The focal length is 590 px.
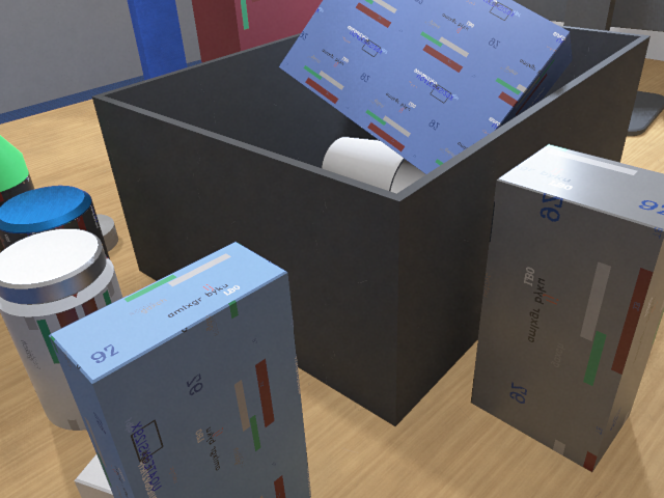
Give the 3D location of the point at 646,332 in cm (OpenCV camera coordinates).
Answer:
(17.3, 4.6, 32.3)

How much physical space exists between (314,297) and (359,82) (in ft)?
0.723

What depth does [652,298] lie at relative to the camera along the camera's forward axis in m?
0.297

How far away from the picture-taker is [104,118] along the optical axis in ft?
1.553

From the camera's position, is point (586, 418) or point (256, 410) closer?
point (256, 410)

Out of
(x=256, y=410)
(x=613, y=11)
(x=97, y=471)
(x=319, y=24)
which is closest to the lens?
(x=256, y=410)

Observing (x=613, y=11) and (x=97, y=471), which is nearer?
(x=97, y=471)

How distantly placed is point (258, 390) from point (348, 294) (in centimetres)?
10.3

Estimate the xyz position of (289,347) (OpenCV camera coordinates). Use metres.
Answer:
(-0.020, 0.047, 0.283)

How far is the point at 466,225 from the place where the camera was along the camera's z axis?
1.221ft

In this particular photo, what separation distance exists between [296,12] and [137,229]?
0.305m

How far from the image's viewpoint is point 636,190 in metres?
0.295

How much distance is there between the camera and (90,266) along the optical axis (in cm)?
35.2

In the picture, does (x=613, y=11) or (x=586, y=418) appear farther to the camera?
(x=613, y=11)

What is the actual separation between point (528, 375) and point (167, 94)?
0.373m

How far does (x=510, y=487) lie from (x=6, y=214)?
37.7 cm

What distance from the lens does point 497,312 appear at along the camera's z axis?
35.3 cm

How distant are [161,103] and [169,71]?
1436 mm

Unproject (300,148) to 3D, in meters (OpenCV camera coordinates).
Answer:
(-0.036, -0.114, 0.671)

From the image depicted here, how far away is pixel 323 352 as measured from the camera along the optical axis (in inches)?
16.16

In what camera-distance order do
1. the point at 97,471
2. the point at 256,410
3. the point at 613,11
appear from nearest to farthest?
the point at 256,410, the point at 97,471, the point at 613,11

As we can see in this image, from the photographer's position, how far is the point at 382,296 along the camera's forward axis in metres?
0.342

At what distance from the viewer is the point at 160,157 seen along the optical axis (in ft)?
1.446
